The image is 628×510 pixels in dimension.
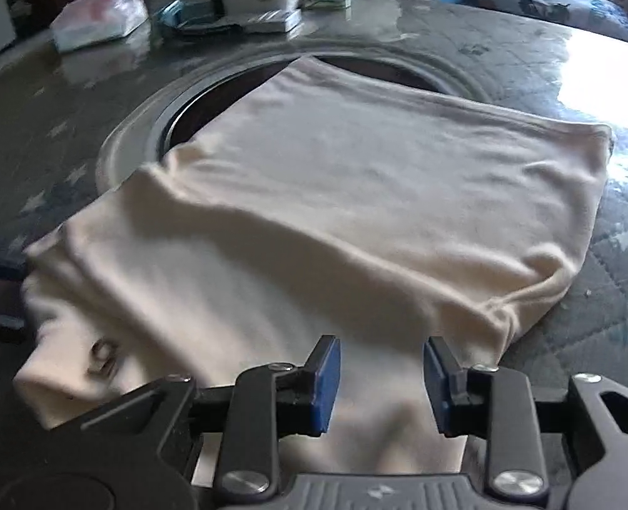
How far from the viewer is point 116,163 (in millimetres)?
344

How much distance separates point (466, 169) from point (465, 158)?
1.4 centimetres

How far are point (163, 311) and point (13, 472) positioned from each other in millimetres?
160

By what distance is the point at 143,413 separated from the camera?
0.275 feet

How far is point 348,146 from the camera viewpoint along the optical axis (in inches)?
12.54

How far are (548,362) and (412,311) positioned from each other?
0.069 meters

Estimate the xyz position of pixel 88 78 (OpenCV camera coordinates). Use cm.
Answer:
(-27.7, -20.4, 48.4)

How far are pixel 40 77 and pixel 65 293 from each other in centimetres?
46.1

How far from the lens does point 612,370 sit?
0.178m

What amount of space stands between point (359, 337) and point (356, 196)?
108 mm

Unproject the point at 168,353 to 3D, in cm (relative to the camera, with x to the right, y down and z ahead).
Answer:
(-6.3, 4.2, 19.2)

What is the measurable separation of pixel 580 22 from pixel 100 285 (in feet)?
5.567

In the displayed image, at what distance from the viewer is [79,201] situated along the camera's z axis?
1.024 ft

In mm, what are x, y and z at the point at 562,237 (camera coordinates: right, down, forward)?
(133, -9, 227)

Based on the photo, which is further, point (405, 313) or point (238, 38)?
point (238, 38)

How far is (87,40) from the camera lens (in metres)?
0.569

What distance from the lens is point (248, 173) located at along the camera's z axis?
1.011ft

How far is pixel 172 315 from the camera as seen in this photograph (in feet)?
0.688

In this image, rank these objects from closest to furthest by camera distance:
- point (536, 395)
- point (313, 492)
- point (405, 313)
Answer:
point (313, 492) < point (536, 395) < point (405, 313)

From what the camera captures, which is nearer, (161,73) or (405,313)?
(405,313)

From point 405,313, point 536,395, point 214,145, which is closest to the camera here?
point 536,395

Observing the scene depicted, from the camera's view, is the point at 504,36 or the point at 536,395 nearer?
the point at 536,395

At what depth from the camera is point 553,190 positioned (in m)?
0.255
